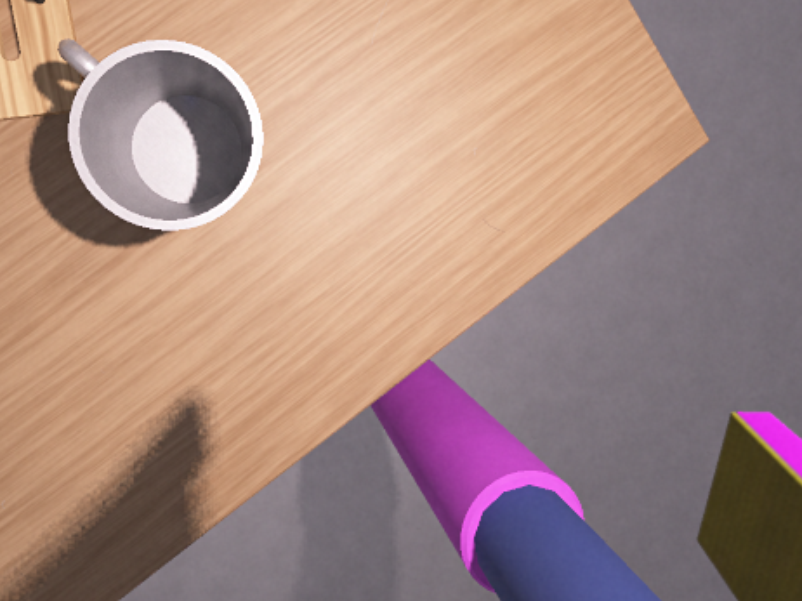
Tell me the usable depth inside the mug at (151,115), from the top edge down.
103 mm.
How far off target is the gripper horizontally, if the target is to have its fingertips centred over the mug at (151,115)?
76 mm.
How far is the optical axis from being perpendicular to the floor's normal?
72 deg.
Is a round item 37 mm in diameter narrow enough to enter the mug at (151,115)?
Yes.
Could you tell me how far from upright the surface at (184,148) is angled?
90 deg.
